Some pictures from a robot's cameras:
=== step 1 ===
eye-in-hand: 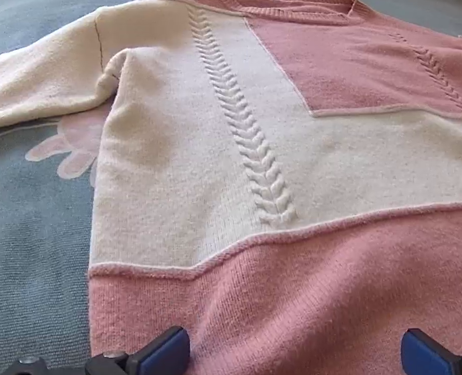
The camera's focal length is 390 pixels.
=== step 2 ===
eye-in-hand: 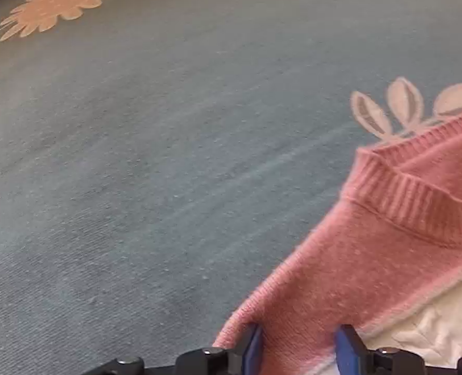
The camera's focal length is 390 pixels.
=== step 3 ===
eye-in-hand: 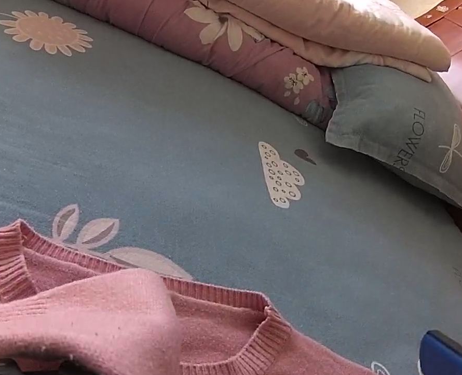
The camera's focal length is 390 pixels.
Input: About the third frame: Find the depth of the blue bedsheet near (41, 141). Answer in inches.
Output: 12.9 inches
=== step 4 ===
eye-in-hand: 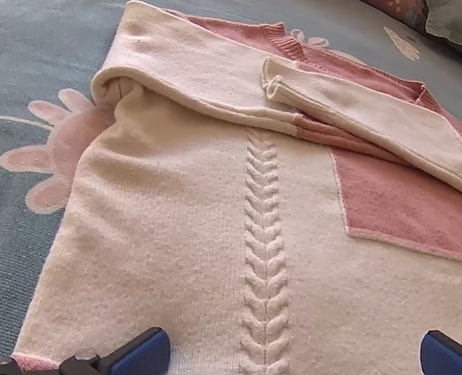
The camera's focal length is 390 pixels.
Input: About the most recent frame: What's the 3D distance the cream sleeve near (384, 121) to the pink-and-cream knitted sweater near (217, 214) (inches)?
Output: 8.1 inches
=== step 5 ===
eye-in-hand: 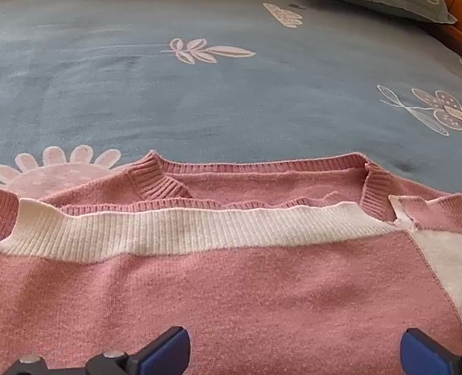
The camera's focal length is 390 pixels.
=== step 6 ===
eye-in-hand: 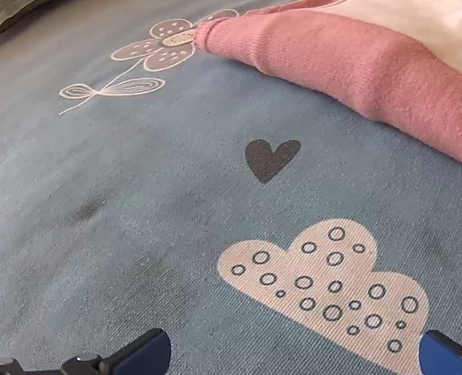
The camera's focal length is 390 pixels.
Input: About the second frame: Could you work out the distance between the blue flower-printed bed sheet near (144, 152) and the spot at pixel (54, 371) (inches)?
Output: 5.1 inches
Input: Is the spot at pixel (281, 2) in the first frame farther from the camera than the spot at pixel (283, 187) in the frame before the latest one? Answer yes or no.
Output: Yes
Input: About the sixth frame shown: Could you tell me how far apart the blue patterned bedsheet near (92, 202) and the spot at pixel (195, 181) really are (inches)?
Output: 2.9 inches
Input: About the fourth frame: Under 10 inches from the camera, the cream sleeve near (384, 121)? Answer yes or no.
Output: No
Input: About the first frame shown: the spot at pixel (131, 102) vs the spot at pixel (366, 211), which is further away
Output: The spot at pixel (131, 102)
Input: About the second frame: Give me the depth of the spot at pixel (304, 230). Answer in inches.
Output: 7.2 inches
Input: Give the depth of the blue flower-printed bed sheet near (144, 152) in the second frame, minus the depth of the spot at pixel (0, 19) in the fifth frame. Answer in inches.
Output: -11.3 inches
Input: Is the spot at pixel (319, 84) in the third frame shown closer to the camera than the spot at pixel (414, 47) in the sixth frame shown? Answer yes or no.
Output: No
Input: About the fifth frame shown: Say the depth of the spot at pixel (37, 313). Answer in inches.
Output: 7.2 inches
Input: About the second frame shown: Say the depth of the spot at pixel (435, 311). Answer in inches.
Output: 5.8 inches
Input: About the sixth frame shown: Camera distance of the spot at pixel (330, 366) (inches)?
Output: 6.2 inches
